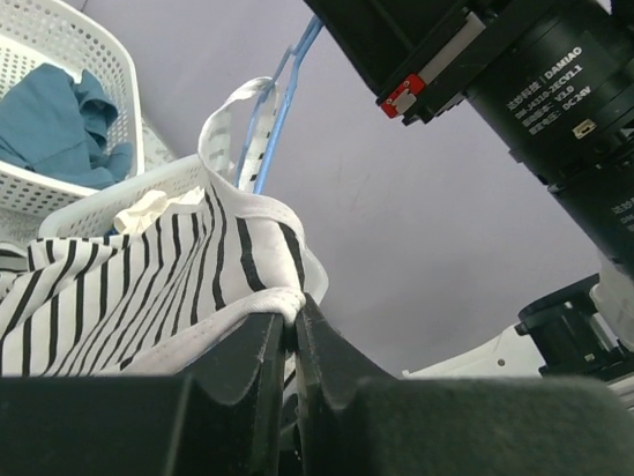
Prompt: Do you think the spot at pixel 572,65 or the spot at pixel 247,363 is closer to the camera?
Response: the spot at pixel 247,363

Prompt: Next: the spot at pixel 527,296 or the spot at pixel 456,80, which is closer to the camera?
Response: the spot at pixel 456,80

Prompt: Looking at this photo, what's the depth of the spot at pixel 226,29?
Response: 72.2 centimeters

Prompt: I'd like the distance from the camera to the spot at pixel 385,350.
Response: 77.6 centimeters

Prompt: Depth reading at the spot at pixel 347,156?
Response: 70.9 centimeters

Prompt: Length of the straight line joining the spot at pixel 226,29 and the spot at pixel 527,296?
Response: 61.6 centimeters

